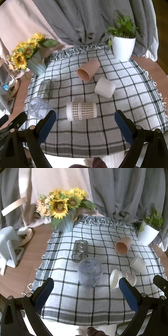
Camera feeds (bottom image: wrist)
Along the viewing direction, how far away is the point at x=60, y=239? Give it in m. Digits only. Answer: 0.437
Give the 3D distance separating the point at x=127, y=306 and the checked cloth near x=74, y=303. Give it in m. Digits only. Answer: 0.201
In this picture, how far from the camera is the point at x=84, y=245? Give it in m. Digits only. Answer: 0.337
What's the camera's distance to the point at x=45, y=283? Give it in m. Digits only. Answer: 0.085
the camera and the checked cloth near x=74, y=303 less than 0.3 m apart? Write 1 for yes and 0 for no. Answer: 1
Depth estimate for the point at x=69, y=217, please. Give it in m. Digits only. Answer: 0.394
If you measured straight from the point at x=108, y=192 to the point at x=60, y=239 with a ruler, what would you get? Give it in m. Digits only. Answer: 0.410
